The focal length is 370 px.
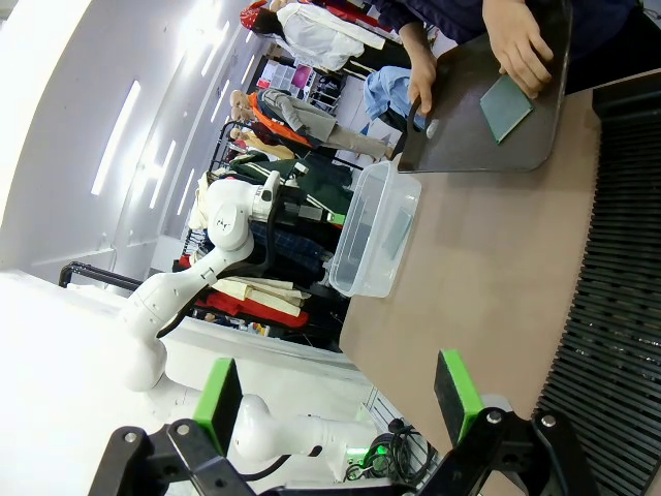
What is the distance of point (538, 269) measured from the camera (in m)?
0.454

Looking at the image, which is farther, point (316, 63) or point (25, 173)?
point (316, 63)

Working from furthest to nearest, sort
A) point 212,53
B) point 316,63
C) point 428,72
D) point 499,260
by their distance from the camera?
point 212,53 → point 316,63 → point 428,72 → point 499,260

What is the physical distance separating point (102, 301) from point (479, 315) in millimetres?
2083

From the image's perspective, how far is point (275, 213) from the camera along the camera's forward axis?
33.36 inches

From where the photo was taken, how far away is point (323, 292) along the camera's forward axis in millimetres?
2232

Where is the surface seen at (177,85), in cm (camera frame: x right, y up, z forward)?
(-202.7, 225.0, 425.8)

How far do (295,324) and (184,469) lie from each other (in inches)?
80.36

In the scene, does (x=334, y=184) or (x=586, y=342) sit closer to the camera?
(x=586, y=342)

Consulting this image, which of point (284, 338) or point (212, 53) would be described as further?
point (212, 53)

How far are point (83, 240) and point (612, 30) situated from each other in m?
3.710

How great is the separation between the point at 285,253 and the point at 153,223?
448.6 centimetres

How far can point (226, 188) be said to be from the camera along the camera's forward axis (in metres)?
0.833

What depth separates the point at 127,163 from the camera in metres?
3.545

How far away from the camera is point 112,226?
3629 millimetres

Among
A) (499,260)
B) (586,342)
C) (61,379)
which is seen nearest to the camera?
(586,342)

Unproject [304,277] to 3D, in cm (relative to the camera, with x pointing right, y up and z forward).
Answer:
(-15.3, -11.8, 209.1)

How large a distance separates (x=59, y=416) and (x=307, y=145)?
2.952 meters

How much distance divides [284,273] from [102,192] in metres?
2.283

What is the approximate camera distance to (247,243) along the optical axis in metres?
0.875

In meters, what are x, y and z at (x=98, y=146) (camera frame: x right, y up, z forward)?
(-1.960, 0.928, 2.619)

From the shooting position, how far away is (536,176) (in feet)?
1.636

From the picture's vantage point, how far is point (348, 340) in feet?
3.328
